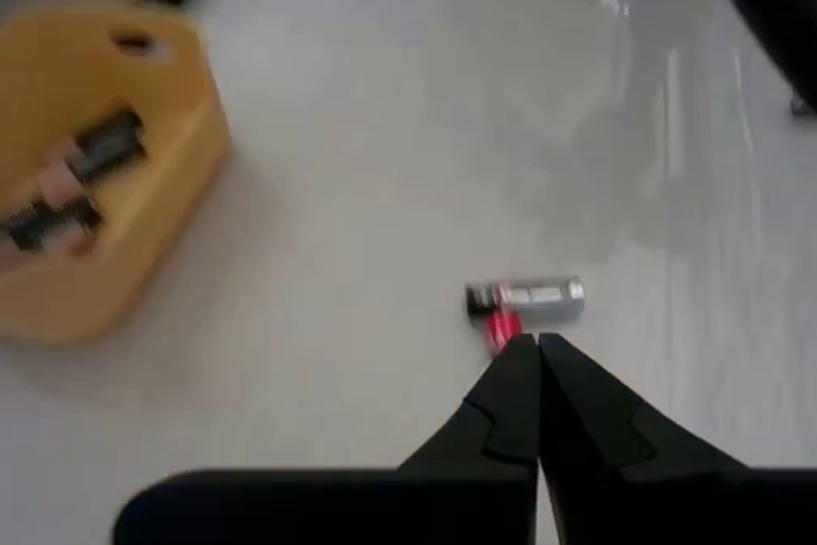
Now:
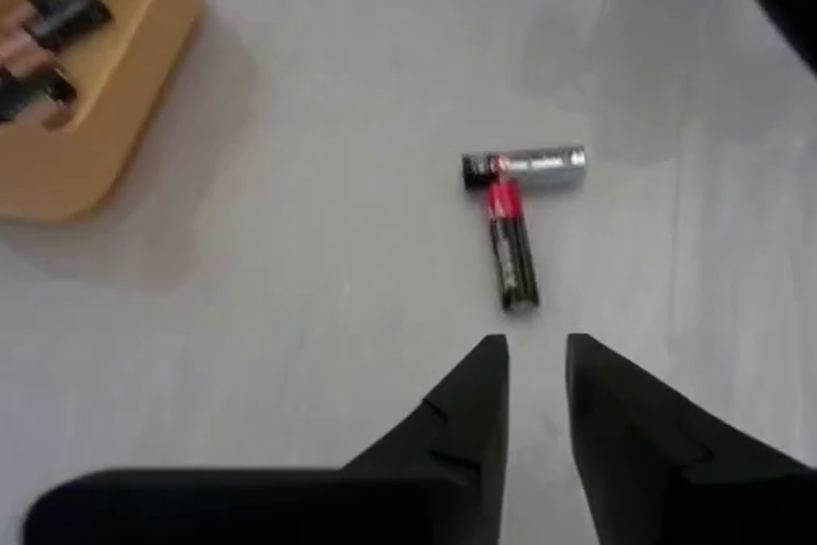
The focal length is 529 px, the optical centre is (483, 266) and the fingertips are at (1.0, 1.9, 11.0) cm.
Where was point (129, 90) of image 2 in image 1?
[154, 220]
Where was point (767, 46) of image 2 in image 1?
[742, 183]
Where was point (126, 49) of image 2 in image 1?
[159, 184]
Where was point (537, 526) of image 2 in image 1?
out of view
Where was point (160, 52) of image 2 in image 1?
[186, 187]
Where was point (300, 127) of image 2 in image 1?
[311, 256]
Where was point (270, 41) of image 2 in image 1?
[290, 176]
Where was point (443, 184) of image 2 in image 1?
[446, 313]
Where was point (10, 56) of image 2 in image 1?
[50, 188]
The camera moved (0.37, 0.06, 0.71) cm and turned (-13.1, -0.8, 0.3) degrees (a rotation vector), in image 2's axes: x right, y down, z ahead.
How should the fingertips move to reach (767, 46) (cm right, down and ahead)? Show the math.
In image 1: (742, 183)
Lens distortion: small
Corrected for the turn = (742, 183) rotated by (13.1, 0.8, -0.3) degrees = (768, 49)
Disparity in y = 49 - 46 = 3 px, too small to triangulate
Depth by eye ≈ 24.0 cm
Right of the camera ≈ 13.0 cm
Down from the camera ≈ -10.1 cm
Offset = (right, down, depth) - fingertips = (13.0, -10.1, 24.0) - (1.0, 1.9, 11.0) = (12.0, -12.0, 13.0) cm
Between the fingers? no
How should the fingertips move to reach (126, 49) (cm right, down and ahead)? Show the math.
In image 1: (159, 184)
Lens distortion: small
Corrected for the turn = (159, 184) rotated by (13.1, 0.8, -0.3) degrees = (148, 56)
Disparity in x = 148 - 126 = 22 px
Pixels from centre = 148 - 483 = -335 px
Depth = (focal length · move right - pixels from centre · move ahead) / disparity = (529 · 0.37 - (-335) · 0.71) / 22 = (195.73 - (-237.85)) / 22 = 433.58 / 22 = 19.7 cm
Right of the camera ≈ -13.5 cm
Down from the camera ≈ -8.2 cm
Offset = (right, down, depth) - fingertips = (-13.5, -8.2, 19.7) - (1.0, 1.9, 11.0) = (-14.5, -10.1, 8.7) cm
Between the fingers? no
